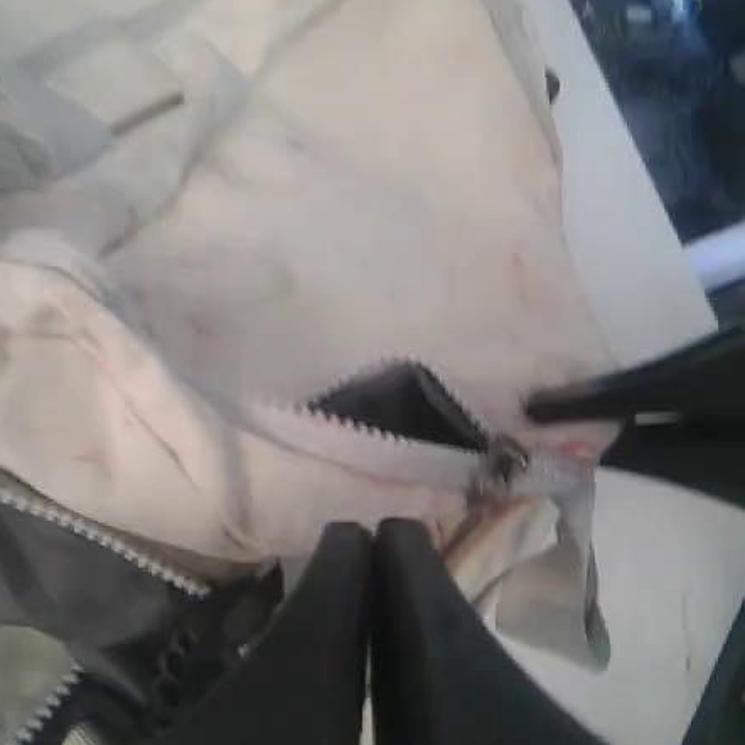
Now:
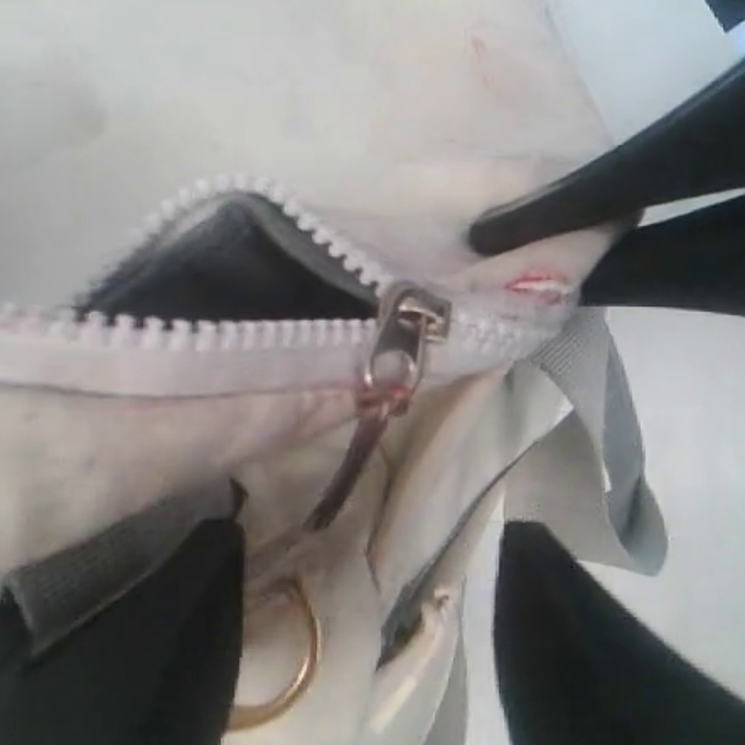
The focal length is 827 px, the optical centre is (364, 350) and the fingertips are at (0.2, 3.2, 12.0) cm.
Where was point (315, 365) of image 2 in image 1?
[453, 474]
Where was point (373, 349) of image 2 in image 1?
[485, 472]
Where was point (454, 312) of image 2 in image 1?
[531, 459]
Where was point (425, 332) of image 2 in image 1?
[516, 468]
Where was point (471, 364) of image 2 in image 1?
[530, 493]
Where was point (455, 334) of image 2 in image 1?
[531, 473]
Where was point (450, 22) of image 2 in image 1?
[499, 241]
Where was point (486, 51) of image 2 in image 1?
[523, 267]
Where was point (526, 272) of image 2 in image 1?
[569, 440]
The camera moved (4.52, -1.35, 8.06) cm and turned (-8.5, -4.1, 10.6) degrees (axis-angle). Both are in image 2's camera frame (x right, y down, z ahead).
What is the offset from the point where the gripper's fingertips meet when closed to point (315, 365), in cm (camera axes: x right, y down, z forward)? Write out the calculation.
Same point in image 1: (453, 474)
Lens distortion: small
With the camera's turn undone = (453, 474) rotated by (8.5, 4.1, -10.6) degrees = (522, 328)
Shift in x = 522 - 315 = 207 px
Pixels from centre = 522 - 364 = 158 px
Depth = (focal length * move right - pixels from centre * move ahead) / shift = (827 * 4.52 - 158 * 8.06) / 207 = (3738.04 - 1273.48) / 207 = 2464.56 / 207 = 11.9 cm
Right of the camera = (x - centre x) * depth / focal length = (315 - 364) * 11.9 / 827 = -0.7 cm
Down from the camera = (y - centre y) * depth / focal length = (365 - 350) * 11.9 / 827 = 0.2 cm
Offset = (right, down, depth) - fingertips = (-0.7, 0.2, 11.9) - (0.2, 3.2, 12.0) = (-0.9, -3.0, -0.1) cm
If I closed now, would that point be between the fingertips? no
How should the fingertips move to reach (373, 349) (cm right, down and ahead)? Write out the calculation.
Same point in image 1: (485, 472)
Lens distortion: small
With the camera's turn undone = (485, 472) rotated by (8.5, 4.1, -10.6) degrees = (554, 320)
Shift in x = 554 - 373 = 181 px
Pixels from centre = 554 - 364 = 190 px
Depth = (focal length * move right - pixels from centre * move ahead) / shift = (827 * 4.52 - 190 * 8.06) / 181 = (3738.04 - 1531.4) / 181 = 2206.64 / 181 = 12.2 cm
Right of the camera = (x - centre x) * depth / focal length = (373 - 364) * 12.2 / 827 = 0.1 cm
Down from the camera = (y - centre y) * depth / focal length = (349 - 350) * 12.2 / 827 = 0.0 cm
Offset = (right, down, depth) - fingertips = (0.1, 0.0, 12.2) - (0.2, 3.2, 12.0) = (-0.1, -3.2, 0.2) cm
If I closed now, would that point be between the fingertips? no
